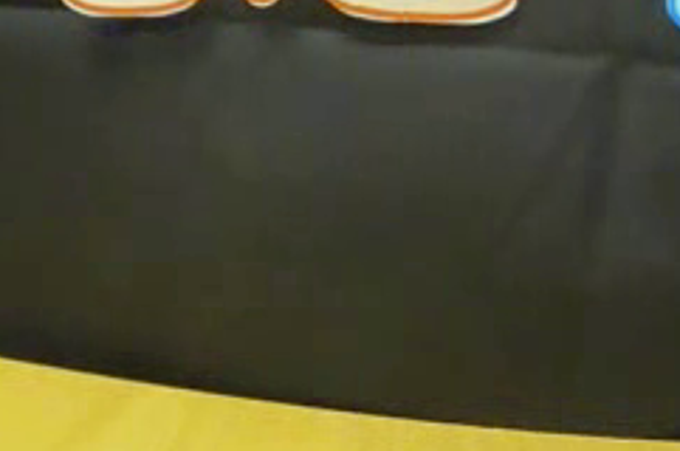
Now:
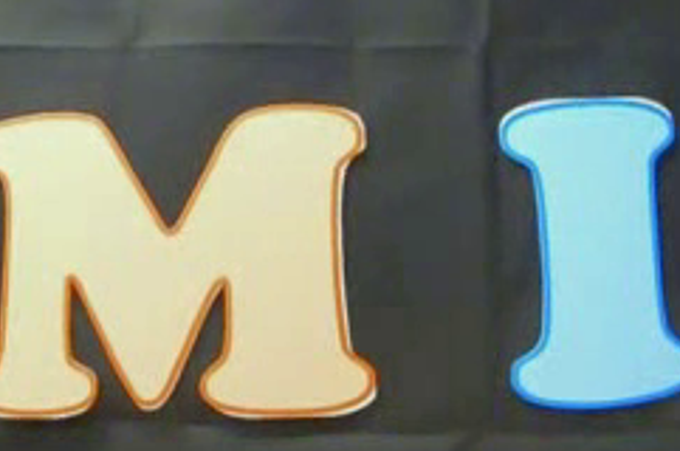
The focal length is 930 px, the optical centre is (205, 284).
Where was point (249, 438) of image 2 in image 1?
[373, 44]
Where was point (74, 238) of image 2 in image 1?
out of view
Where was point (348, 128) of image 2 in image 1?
out of view
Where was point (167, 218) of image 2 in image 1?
out of view
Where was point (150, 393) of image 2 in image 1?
out of view
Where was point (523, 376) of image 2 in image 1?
out of view
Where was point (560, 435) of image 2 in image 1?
out of view
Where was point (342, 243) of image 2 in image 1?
out of view
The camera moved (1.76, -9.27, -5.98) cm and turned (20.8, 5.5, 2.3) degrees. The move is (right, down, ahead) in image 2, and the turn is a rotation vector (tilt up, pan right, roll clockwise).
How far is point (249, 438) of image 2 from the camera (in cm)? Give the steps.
In image 1: (373, 44)
Lens distortion: too large to triangulate
Depth by eye ≈ 72.1 cm
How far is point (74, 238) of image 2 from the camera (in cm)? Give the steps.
In image 1: out of view, so can't triangulate
Depth by eye ≈ 75.9 cm
